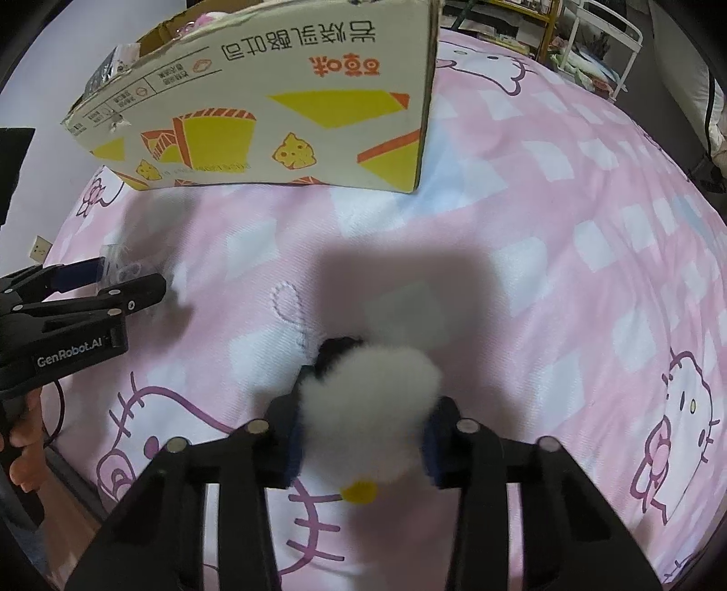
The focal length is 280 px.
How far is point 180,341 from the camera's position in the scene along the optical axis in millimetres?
137

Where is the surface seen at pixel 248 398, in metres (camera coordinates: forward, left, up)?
(0.125, 0.056, -0.048)

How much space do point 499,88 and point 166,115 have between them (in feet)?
0.840

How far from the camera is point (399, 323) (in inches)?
5.13

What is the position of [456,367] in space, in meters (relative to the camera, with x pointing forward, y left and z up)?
(0.122, -0.044, -0.030)

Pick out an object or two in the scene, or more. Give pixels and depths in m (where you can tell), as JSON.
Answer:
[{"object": "white fluffy plush", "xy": [367, 404]}, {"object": "metal rack", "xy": [591, 46]}, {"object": "pink Hello Kitty bedspread", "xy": [567, 236], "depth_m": 0.134}]

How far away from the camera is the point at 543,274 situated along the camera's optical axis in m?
0.129

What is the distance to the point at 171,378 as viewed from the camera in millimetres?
130

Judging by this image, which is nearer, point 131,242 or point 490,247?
point 490,247

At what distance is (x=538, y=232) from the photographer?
0.135 m

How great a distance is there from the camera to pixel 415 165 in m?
0.124

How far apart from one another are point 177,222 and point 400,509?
0.736 feet

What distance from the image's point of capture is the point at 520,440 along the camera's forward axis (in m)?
0.110

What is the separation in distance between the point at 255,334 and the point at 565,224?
19.0cm

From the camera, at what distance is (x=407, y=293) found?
13.4cm

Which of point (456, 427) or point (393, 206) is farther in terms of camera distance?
point (393, 206)

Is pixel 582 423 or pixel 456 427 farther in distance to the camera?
pixel 582 423

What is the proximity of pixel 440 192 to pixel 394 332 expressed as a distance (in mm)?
84
